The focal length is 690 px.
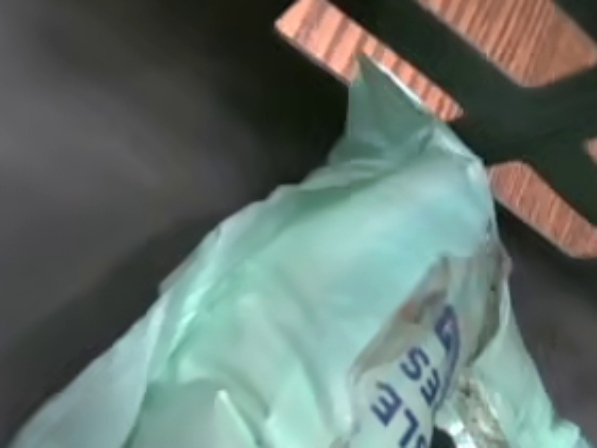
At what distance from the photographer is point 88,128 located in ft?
0.421

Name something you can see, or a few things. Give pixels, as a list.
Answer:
- crumpled mint-green packet (309,359)

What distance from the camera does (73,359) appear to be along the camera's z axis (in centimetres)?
12.8

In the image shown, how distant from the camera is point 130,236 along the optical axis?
131 mm

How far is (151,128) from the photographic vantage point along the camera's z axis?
13.3 cm
